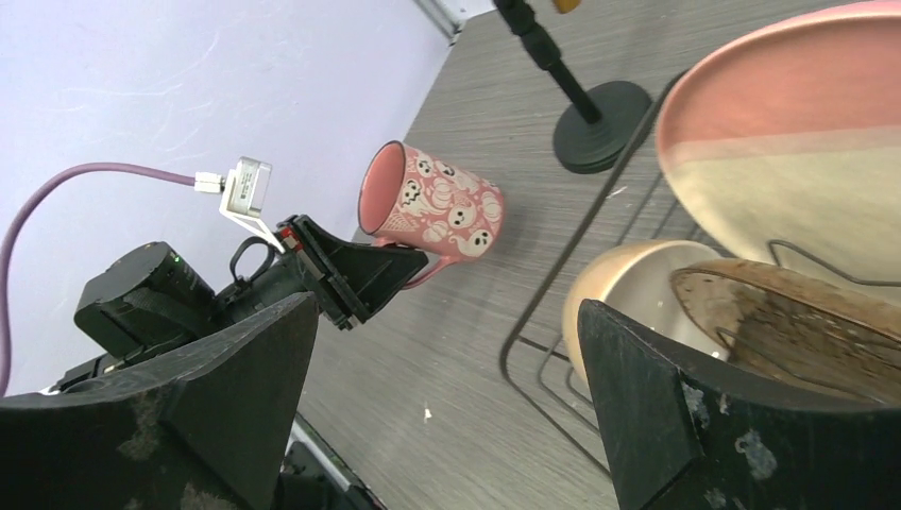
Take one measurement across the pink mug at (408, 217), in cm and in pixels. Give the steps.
Actual size ≈ 13.1 cm
Edge pixels: (360, 196), (486, 251)
Size in pixels = sqrt((486 - 360)^2 + (251 - 196)^2) = 137 px
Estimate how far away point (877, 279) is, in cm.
23.6
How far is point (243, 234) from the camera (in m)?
0.711
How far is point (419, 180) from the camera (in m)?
0.387
